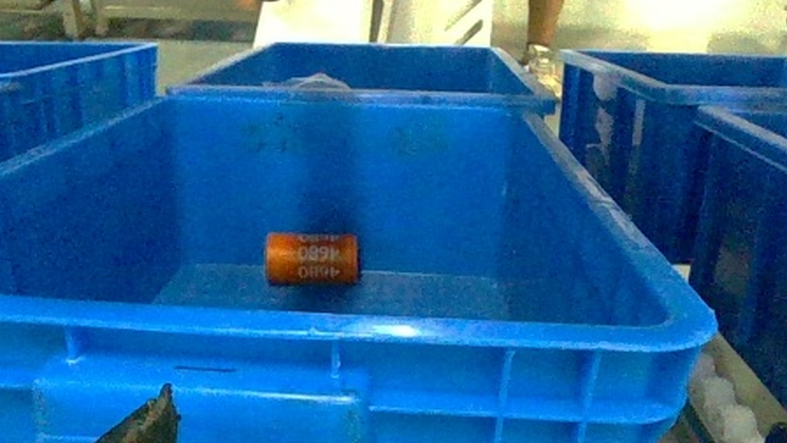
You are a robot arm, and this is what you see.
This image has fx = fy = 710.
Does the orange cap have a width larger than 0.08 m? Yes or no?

No.

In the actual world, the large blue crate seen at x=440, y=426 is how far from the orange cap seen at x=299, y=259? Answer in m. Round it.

0.38

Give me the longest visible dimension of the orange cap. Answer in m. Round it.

0.08

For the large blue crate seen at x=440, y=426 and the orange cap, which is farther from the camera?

orange cap

